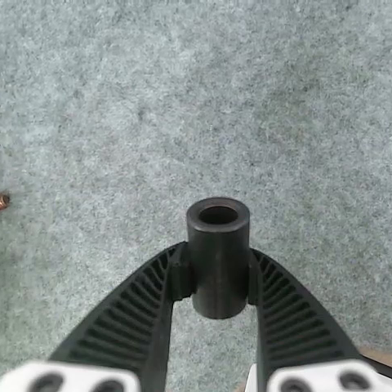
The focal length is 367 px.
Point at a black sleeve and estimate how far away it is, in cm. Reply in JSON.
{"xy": [217, 245], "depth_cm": 11.1}
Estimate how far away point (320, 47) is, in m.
0.23
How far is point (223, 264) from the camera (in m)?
0.12
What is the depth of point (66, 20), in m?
0.26
